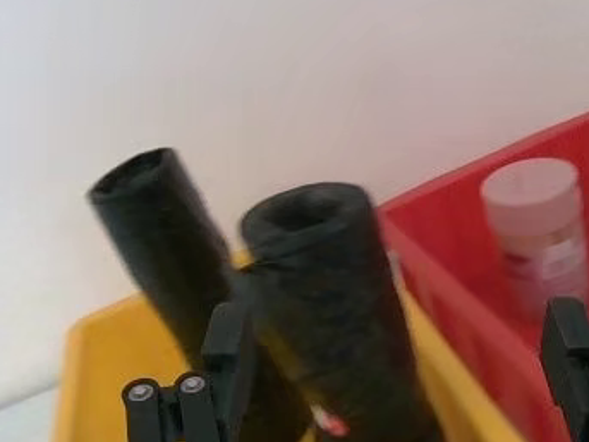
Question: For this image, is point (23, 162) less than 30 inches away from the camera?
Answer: yes

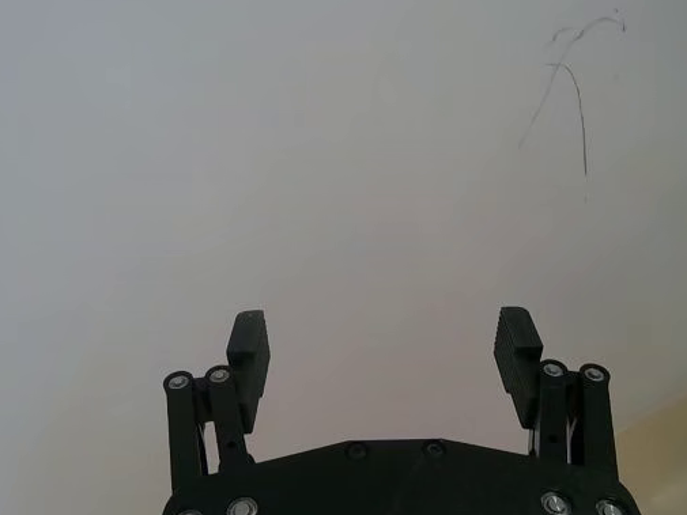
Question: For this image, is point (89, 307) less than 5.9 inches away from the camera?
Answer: no

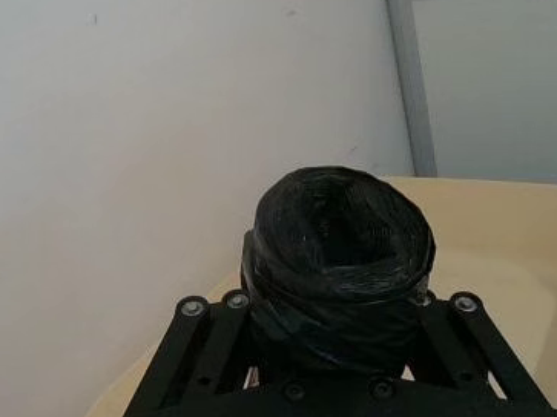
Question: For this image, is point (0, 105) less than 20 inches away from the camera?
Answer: yes

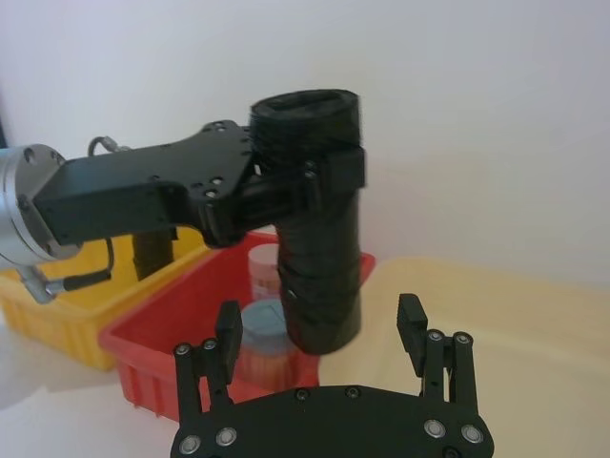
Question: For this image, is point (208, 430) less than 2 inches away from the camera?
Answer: no

